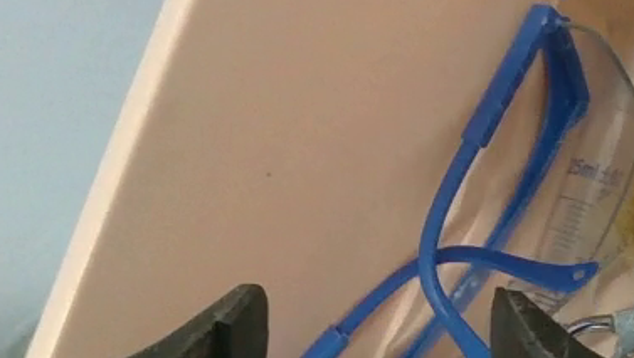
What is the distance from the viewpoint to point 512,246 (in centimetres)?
22.4

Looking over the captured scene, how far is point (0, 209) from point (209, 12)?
0.281 m

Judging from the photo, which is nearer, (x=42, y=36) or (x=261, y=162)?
(x=261, y=162)

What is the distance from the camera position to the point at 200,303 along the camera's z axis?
181 mm

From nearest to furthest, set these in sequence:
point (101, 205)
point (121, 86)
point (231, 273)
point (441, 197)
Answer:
point (101, 205) → point (231, 273) → point (441, 197) → point (121, 86)

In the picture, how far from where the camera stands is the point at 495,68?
0.670 feet

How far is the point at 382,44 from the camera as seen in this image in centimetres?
18.0

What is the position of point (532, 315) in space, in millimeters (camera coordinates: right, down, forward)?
(37, 24, 122)

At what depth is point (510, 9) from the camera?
7.84 inches

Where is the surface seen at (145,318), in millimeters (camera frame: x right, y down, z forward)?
(-39, 33, 174)

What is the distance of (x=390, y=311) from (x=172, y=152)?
0.292 feet

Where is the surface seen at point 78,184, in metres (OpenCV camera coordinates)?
(-0.121, 0.003, 0.393)

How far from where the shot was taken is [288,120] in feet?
0.570

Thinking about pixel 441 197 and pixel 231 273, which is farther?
pixel 441 197

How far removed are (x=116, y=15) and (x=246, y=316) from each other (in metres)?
0.202

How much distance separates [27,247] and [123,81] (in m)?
0.144

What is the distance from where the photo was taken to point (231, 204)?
0.174 metres

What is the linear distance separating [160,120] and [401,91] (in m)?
0.064

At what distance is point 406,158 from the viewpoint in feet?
0.654

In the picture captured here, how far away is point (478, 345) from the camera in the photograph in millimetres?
188

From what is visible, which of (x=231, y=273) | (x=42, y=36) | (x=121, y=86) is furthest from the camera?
(x=121, y=86)

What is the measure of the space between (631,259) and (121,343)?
0.452 feet

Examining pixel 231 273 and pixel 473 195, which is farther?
pixel 473 195
